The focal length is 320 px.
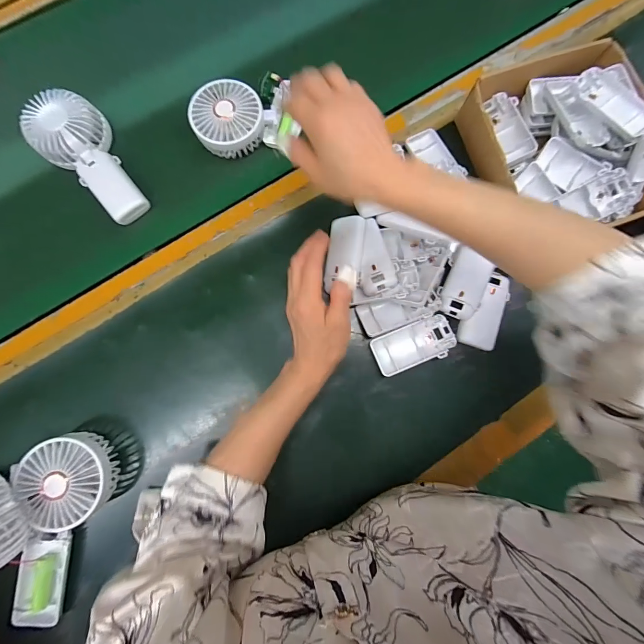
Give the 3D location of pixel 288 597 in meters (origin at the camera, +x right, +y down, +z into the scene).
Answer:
(-0.024, 0.205, 0.260)

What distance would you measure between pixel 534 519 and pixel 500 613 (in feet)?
0.190

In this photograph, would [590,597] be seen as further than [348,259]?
No

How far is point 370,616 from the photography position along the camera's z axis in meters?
0.227

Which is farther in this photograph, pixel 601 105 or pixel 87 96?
pixel 87 96

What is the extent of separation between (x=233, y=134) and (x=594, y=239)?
377 mm

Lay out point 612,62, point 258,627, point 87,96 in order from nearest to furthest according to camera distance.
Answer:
point 258,627 < point 612,62 < point 87,96

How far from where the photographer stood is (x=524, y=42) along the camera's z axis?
0.430m

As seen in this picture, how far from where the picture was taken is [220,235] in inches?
15.74

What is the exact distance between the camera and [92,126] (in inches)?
15.71

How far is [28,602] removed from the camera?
361 millimetres

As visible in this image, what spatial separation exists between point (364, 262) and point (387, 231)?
0.199 ft

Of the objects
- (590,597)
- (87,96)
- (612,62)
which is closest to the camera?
(590,597)

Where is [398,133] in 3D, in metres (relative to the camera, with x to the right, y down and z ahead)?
(0.101, -0.249, 0.405)

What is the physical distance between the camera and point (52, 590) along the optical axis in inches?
14.38

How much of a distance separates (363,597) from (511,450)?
0.765 feet

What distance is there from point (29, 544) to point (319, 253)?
0.430 m

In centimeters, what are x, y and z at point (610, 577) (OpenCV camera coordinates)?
(14.4, 12.5, 16.6)

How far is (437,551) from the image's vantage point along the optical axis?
0.813 feet

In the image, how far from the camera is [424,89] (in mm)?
425

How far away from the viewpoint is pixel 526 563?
199 millimetres

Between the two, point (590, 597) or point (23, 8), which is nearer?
point (590, 597)

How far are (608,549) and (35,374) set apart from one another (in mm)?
533
